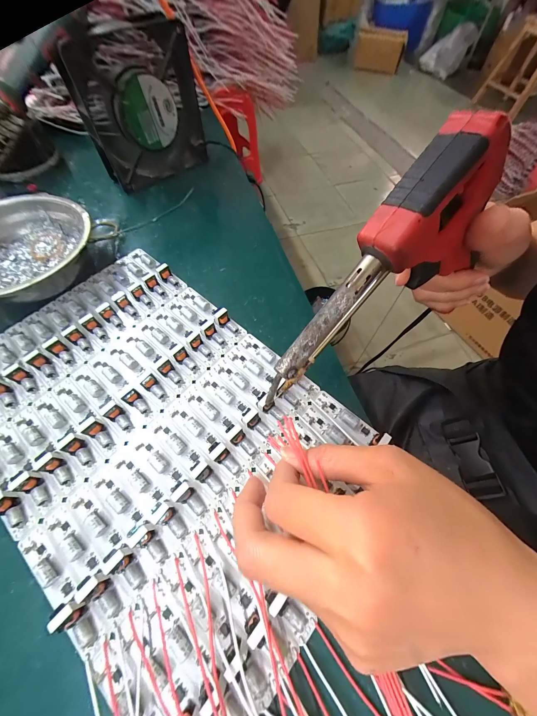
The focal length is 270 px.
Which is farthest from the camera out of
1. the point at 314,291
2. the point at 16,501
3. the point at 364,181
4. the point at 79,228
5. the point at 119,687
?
the point at 364,181

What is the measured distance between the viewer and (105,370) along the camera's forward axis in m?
0.197

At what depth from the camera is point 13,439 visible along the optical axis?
0.181m

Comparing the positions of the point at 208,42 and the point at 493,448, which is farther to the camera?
the point at 208,42

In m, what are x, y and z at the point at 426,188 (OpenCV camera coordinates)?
(0.079, -0.085, 0.134)

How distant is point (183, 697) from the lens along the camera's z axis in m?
0.125

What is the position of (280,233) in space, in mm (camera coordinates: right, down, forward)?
(60, -635, 1362)

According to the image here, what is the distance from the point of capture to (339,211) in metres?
1.463

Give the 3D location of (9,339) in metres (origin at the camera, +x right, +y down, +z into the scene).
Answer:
(-0.213, -0.015, 0.219)

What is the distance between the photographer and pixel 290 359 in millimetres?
157

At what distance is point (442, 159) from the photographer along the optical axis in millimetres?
133

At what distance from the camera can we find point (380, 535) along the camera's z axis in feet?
0.298

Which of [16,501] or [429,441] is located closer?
[16,501]

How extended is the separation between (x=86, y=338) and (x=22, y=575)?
15.3 cm

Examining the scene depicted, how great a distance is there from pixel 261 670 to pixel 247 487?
8.3cm

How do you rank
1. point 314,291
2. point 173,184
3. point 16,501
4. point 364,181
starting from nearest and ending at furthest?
point 16,501, point 173,184, point 314,291, point 364,181

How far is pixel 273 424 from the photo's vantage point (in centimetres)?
18.7

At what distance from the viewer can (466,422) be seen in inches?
10.86

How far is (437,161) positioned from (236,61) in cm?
52.9

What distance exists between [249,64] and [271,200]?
1.160 m

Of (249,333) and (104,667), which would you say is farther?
(249,333)

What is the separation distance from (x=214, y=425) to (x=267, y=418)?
38mm

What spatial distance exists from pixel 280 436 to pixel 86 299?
0.661 feet
